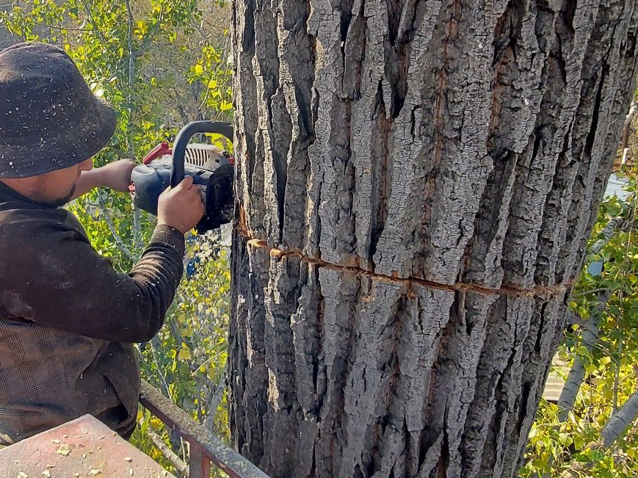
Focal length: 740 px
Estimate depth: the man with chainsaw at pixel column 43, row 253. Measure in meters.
It's about 1.378 meters away.
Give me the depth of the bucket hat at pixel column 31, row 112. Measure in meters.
Maybe 1.463 meters.
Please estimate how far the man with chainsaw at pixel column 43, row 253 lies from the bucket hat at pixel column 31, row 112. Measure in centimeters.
~28.8 centimeters
